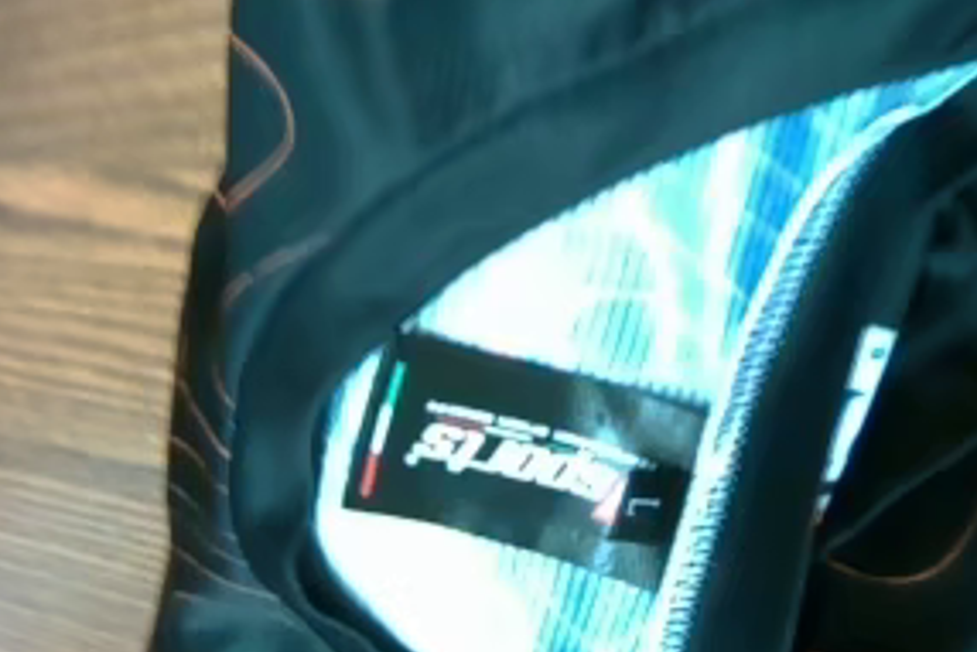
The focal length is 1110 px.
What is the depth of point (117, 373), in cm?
26.6
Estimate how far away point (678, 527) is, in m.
0.178
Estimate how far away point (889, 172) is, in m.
0.160
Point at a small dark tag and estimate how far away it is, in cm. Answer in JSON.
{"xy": [534, 455], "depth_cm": 18.5}
